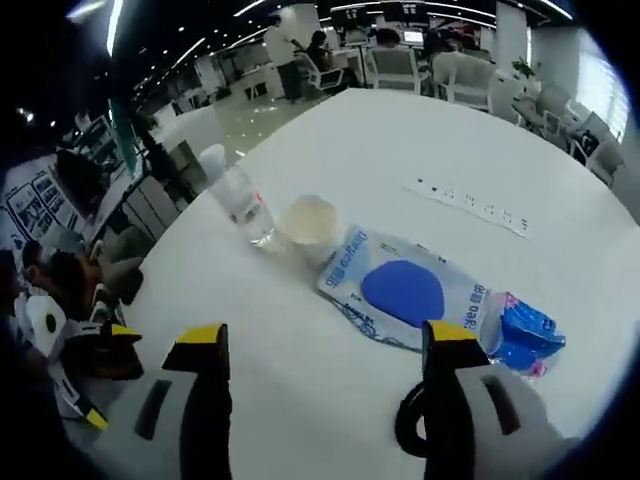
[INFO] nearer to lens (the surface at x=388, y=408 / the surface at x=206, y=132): the surface at x=388, y=408
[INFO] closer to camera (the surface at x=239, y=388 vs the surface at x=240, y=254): the surface at x=239, y=388
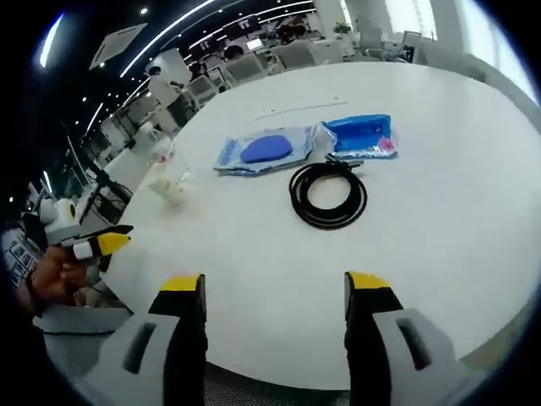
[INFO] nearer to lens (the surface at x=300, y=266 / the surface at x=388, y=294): the surface at x=388, y=294
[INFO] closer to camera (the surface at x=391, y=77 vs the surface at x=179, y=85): the surface at x=391, y=77
